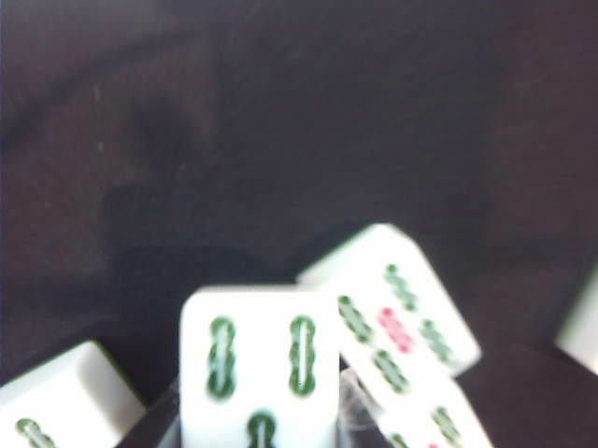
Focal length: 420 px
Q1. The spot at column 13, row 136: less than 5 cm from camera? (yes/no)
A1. No.

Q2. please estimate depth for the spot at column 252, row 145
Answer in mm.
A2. 125 mm.

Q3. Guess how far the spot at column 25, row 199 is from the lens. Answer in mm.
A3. 118 mm.

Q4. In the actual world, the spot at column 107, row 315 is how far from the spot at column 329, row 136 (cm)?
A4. 8.7 cm.

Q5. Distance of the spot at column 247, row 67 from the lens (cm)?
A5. 12.0 cm.

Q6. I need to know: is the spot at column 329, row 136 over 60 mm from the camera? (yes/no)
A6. Yes.

